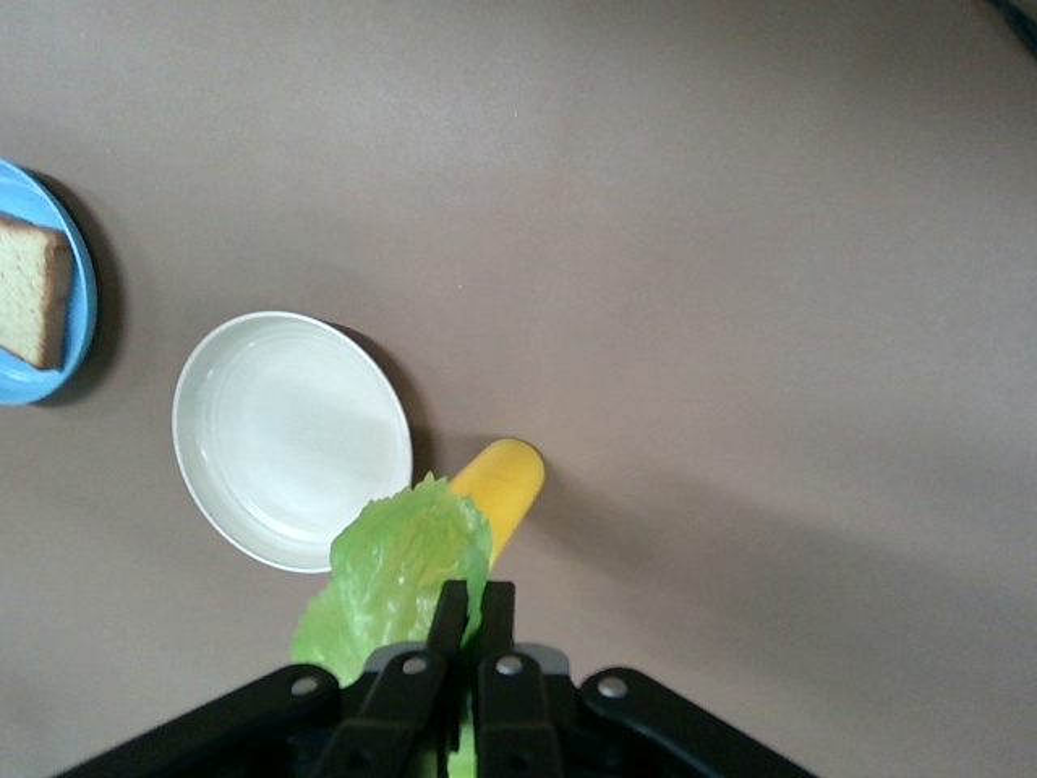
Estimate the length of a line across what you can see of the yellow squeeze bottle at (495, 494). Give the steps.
True span: about 4.4 cm
Edge pixels: (461, 472), (523, 513)
Apparent span = sqrt((523 - 461)^2 + (513 - 472)^2) = 74 px
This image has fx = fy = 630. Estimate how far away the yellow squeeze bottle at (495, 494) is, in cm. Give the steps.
Distance from the camera = focal length * true span / apparent span = 630 * 4.4 / 74 = 37.5 cm
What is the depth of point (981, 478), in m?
0.37
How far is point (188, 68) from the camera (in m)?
0.45
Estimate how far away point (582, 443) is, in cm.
42.9
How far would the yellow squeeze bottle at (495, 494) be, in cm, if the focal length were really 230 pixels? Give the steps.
Distance from the camera = focal length * true span / apparent span = 230 * 4.4 / 74 = 13.7 cm
